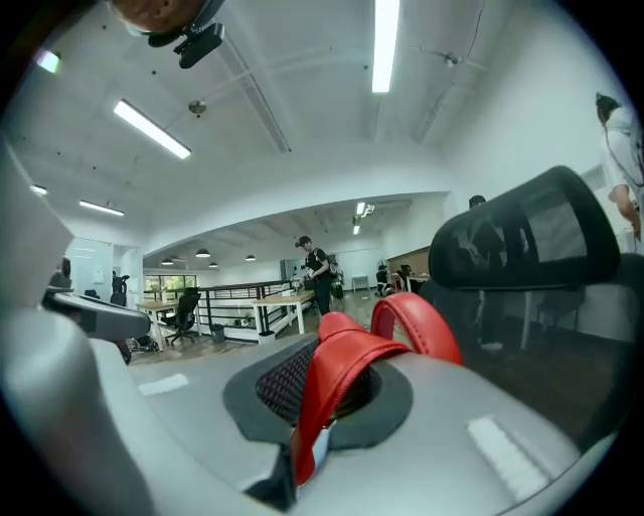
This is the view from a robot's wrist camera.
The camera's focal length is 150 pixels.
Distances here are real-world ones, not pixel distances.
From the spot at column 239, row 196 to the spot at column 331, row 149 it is 192 centimeters.
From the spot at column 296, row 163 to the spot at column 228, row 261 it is 464 centimeters.
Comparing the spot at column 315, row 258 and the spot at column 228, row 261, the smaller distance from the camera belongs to the spot at column 315, row 258.
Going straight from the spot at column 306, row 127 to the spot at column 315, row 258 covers 230 centimeters.
